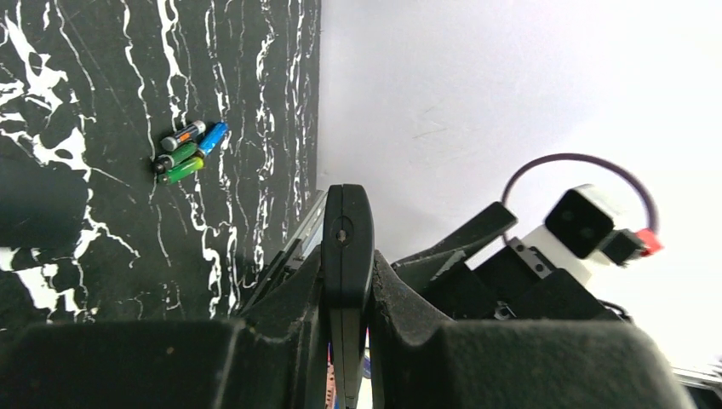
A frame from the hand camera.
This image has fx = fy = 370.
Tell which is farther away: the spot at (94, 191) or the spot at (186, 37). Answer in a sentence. Between the spot at (94, 191) and the spot at (186, 37), the more distant from the lens is the spot at (186, 37).
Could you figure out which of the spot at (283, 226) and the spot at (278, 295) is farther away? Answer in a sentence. Looking at the spot at (283, 226) and the spot at (278, 295), the one further back is the spot at (283, 226).
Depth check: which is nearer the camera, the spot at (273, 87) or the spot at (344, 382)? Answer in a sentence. From the camera's viewpoint, the closer of the spot at (273, 87) and the spot at (344, 382) is the spot at (344, 382).
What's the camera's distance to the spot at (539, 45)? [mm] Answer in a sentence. From the look of it, the spot at (539, 45) is 602mm from the camera.
